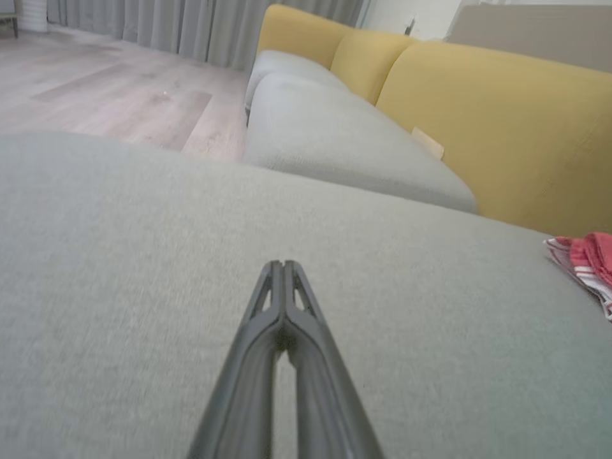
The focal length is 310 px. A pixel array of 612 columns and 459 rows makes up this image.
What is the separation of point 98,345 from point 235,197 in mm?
209

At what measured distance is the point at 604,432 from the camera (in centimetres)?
23.7

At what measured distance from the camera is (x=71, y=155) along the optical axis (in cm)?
33.4

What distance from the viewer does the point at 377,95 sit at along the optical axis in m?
1.69

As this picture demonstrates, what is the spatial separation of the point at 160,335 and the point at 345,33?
288.6 centimetres

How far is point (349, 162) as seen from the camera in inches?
27.63

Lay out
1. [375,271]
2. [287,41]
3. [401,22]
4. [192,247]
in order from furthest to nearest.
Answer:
[287,41], [401,22], [375,271], [192,247]

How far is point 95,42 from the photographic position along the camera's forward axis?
8.733 feet

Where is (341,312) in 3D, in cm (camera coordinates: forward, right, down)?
(24.6, 2.8, 6.5)

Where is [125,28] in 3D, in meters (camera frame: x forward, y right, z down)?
(3.022, -1.814, -2.039)

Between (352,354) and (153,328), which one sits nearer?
(153,328)

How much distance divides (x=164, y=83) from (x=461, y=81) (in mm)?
1928

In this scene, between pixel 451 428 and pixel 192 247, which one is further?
pixel 192 247

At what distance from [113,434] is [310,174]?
1.927 ft

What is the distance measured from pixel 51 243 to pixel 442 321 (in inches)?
12.65

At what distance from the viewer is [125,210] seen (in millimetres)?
272

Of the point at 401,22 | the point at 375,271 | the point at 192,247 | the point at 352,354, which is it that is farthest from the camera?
the point at 401,22

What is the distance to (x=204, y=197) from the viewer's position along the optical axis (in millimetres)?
326

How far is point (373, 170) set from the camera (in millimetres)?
711

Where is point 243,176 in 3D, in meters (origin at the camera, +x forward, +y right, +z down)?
(0.408, -0.083, -0.070)

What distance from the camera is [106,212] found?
0.26m

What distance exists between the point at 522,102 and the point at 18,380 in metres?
1.03

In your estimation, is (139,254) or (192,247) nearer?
(139,254)
